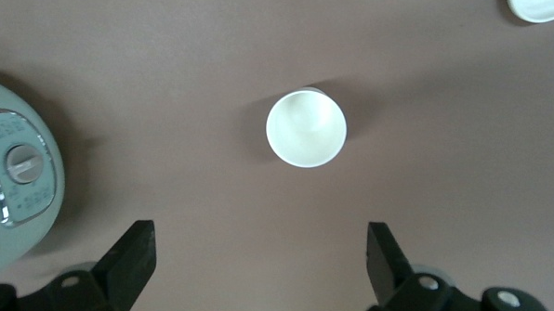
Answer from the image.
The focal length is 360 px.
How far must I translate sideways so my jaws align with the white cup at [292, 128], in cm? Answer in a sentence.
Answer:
The sideways correction needed to align the end effector with the white cup at [292, 128] is 2.0 cm to the right.
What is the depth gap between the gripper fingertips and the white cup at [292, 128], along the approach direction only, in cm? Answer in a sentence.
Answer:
The axial distance from the jaws to the white cup at [292, 128] is 24.8 cm.
